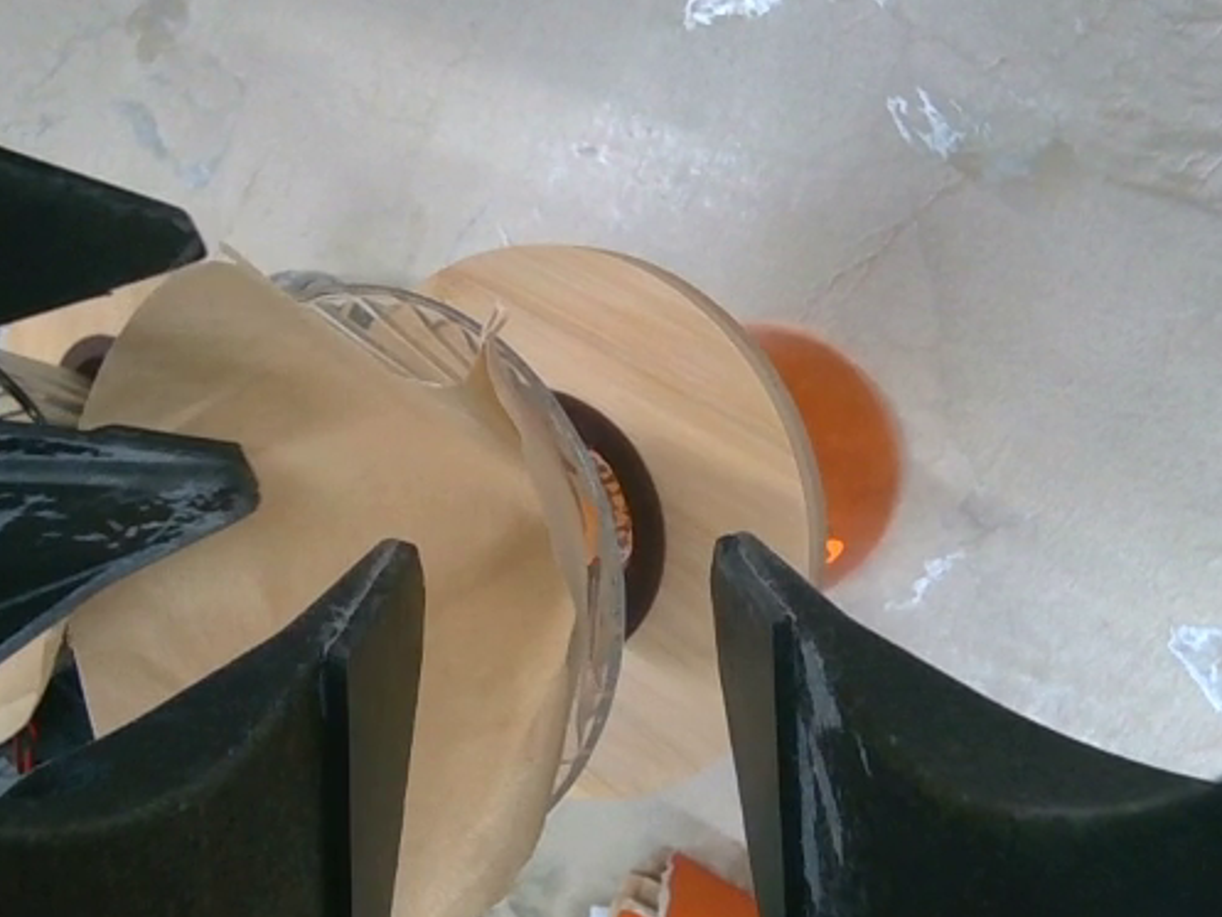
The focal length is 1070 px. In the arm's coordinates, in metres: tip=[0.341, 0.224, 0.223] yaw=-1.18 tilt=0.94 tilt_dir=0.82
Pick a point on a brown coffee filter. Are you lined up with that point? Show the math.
Brown coffee filter: at (207, 355)
Spot straight below the gripper: (891, 558)
Offset right in the picture ≈ -0.070 m
Offset up in the picture ≈ 0.046 m
Picture right, in the arm's axes = (cos(yaw), sin(yaw)) = (cos(-1.18), sin(-1.18)) = (0.381, -0.925)
Picture up, in the arm's axes = (-sin(yaw), cos(yaw)) = (0.925, 0.381)
Move = offset right × picture right + offset up × picture up = -0.070 × (0.381, -0.925) + 0.046 × (0.925, 0.381) = (0.016, 0.082) m
Goal = tip + move = (0.341, 0.224) + (0.016, 0.082) = (0.357, 0.306) m
Length of the move = √(0.016² + 0.082²) = 0.084 m
Lined up (within 0.02 m)? 0.084 ≥ 0.02, so no
